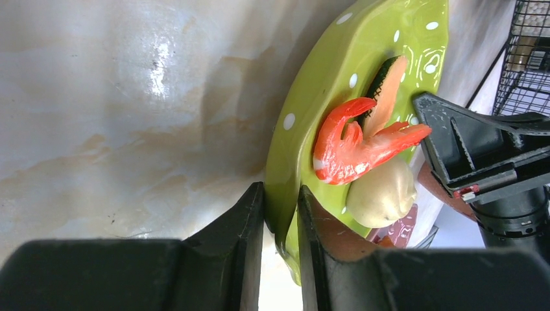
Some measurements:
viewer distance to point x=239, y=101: 12.8 centimeters
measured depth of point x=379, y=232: 32.9 centimeters
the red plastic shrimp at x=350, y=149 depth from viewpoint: 15.3 centimeters
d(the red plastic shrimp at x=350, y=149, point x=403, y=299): 12.2 centimeters
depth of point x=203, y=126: 12.0 centimeters
